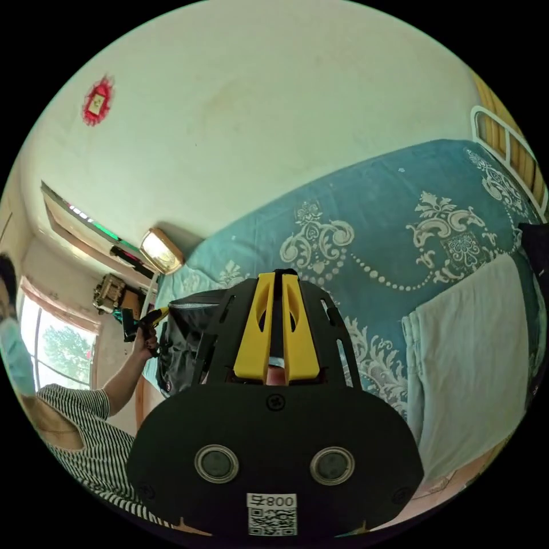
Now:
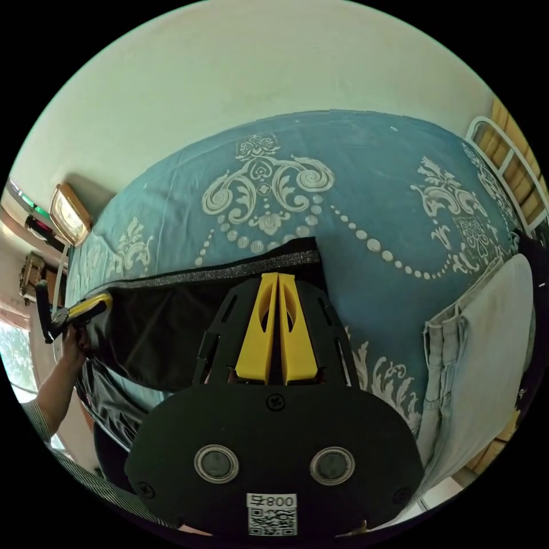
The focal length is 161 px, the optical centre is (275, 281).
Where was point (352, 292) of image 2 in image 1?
[360, 301]
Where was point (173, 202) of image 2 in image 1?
[260, 252]
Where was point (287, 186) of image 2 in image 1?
[327, 243]
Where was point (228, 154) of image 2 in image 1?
[290, 219]
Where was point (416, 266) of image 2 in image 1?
[401, 282]
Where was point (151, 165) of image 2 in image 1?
[233, 220]
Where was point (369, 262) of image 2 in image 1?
[370, 286]
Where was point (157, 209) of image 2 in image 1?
[248, 256]
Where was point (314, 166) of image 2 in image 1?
[342, 227]
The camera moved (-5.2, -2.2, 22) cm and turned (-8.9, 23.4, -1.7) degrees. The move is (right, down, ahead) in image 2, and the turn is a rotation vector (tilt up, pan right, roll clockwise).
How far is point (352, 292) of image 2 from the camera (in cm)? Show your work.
In image 1: (360, 301)
Lens distortion: too large to triangulate
Estimated depth ≈ 18.8 cm
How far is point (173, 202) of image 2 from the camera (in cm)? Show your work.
In image 1: (260, 252)
Lens distortion: too large to triangulate
Estimated depth ≈ 31.4 cm
